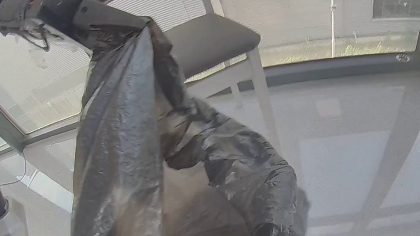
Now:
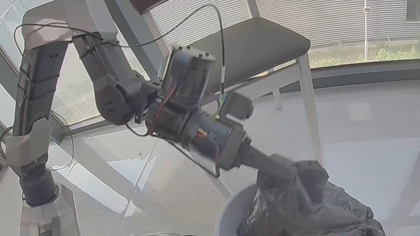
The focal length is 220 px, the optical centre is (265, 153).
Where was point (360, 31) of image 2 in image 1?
[327, 29]
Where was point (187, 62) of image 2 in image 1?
moved
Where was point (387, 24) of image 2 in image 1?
[354, 21]
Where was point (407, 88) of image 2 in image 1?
[372, 82]
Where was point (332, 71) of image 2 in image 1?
[297, 67]
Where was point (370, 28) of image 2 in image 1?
[337, 26]
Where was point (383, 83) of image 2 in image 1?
[348, 78]
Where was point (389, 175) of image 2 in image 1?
[355, 170]
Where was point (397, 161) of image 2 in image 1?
[363, 156]
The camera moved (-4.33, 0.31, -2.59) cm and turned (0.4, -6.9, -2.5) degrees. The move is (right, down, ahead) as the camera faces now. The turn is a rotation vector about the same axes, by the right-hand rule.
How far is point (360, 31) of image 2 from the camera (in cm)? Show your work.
In image 1: (327, 29)
Lens distortion: too large to triangulate
Estimated depth ≈ 87.4 cm
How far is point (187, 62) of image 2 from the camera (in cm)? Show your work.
In image 1: it moved, so can't triangulate
Estimated depth ≈ 24.1 cm
